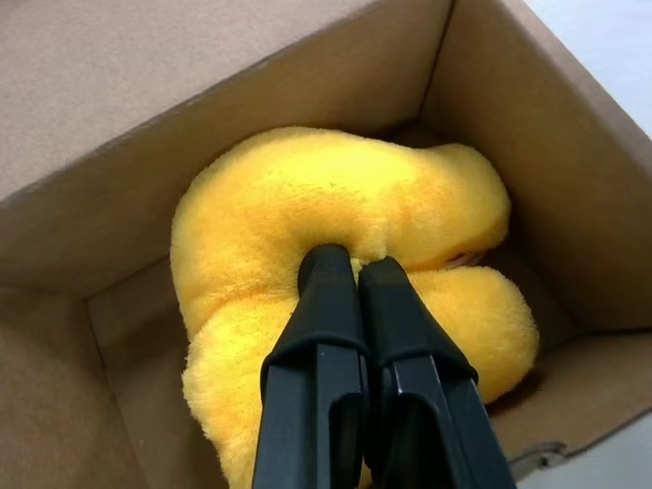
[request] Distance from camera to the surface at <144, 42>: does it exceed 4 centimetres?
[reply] Yes.
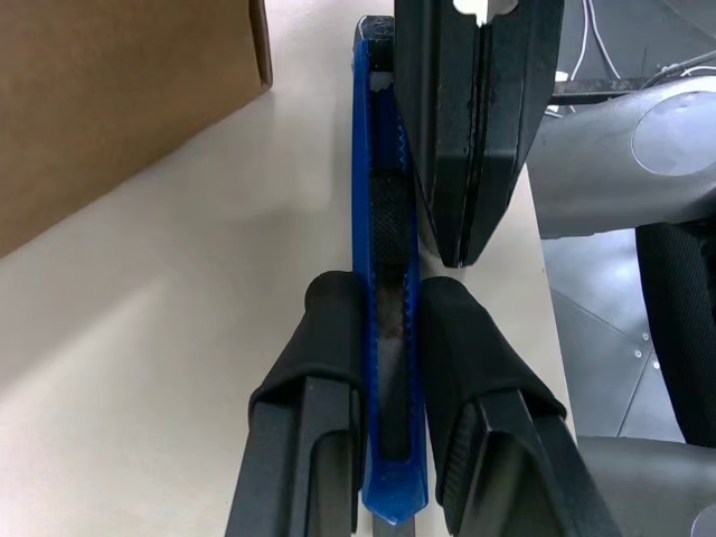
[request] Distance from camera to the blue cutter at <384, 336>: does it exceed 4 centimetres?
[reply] Yes.
